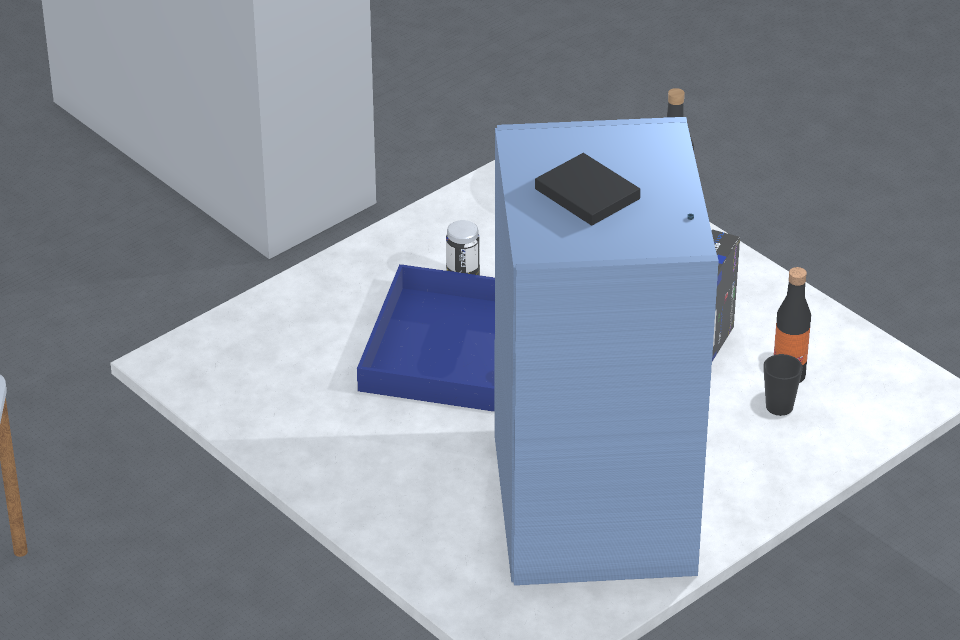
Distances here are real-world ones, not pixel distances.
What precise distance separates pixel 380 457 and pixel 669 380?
697mm

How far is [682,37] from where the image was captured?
7.128 m

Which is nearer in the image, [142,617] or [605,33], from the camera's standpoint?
[142,617]

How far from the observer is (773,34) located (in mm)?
7138

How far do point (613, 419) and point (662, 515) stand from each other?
227mm

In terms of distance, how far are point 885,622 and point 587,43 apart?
83.63 inches

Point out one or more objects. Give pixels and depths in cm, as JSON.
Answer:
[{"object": "bin", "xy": [434, 340], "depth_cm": 507.7}, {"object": "box", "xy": [587, 189], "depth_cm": 429.9}]

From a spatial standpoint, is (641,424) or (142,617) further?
(142,617)

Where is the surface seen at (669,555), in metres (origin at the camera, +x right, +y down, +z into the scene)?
(0.309, 0.384, 4.573)

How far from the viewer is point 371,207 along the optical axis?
258.65 inches

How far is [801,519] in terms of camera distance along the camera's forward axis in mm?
4717

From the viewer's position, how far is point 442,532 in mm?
4689

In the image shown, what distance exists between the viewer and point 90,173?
6677 millimetres

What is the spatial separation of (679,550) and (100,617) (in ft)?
4.765

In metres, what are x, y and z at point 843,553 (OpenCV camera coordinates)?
(0.734, 0.472, 5.660)

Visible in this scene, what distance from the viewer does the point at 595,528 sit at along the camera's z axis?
4.523 m

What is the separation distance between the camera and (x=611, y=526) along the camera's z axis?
4523mm

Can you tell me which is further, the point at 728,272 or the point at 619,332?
the point at 728,272
